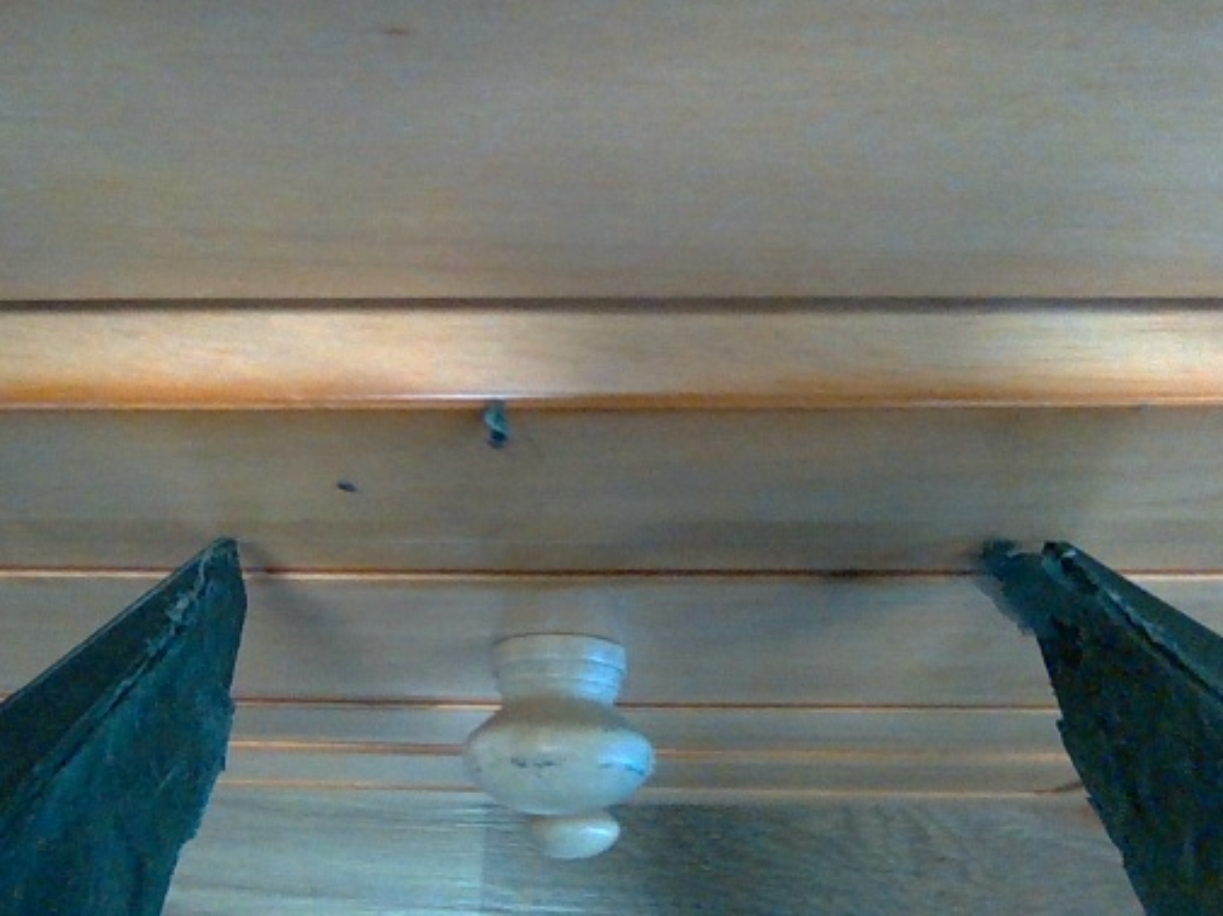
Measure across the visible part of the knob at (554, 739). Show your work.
True size ~ 2.0 cm
Edge pixels: (486, 720), (651, 767)
Size in the image = sqrt((651 - 486)**2 + (767 - 720)**2) = 172 px
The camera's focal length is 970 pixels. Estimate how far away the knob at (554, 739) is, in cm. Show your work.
Distance from the camera = focal length * true size / size in the image = 970 * 2.0 / 172 = 11.3 cm
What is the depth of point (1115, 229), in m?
0.065
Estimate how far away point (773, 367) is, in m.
0.071
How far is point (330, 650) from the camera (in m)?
0.130
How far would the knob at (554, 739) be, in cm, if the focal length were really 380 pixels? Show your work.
Distance from the camera = focal length * true size / size in the image = 380 * 2.0 / 172 = 4.4 cm
